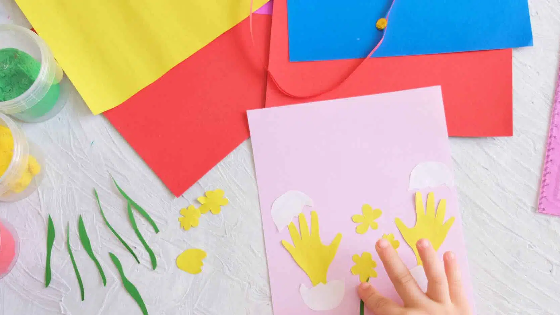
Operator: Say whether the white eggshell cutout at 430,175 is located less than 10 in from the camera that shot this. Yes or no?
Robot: No.
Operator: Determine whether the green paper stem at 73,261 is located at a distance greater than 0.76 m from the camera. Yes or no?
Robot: No.
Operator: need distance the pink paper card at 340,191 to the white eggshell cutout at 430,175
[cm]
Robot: About 6.9 cm.
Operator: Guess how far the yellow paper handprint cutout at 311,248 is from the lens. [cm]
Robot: About 50.1 cm.
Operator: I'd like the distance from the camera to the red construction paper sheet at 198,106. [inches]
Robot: About 20.2 in.
